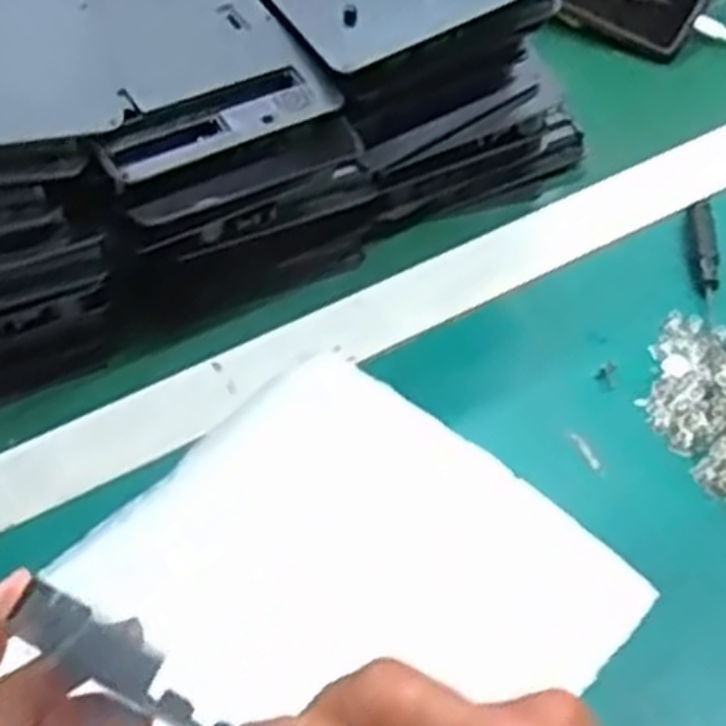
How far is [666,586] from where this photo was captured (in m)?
0.462

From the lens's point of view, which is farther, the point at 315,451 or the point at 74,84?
the point at 315,451

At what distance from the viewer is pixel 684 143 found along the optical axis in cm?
68.7

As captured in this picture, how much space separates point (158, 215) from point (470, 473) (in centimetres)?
17.7

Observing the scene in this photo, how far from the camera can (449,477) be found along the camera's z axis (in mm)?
493

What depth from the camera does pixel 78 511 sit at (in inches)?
19.26

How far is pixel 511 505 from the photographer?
0.486m

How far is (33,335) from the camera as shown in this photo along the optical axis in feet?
1.689

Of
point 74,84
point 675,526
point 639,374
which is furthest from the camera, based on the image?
point 639,374

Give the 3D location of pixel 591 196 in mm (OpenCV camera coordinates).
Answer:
(131, -96, 639)

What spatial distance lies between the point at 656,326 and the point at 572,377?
54mm

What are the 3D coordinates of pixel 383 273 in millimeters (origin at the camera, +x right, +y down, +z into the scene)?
(11, -49, 603)

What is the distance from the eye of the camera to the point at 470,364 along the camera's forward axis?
0.524m

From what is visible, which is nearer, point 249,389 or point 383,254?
point 249,389

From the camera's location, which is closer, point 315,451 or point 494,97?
point 315,451

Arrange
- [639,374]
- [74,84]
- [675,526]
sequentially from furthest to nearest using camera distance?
1. [639,374]
2. [675,526]
3. [74,84]

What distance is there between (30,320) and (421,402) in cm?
18.4

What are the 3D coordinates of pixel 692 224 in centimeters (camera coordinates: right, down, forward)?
(17.2, -7.3, 58.3)

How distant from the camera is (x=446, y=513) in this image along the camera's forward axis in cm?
48.4

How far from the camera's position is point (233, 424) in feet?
1.676

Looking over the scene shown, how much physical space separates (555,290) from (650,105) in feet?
0.680

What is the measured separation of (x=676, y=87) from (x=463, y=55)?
0.226m

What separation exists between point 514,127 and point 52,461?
0.951ft
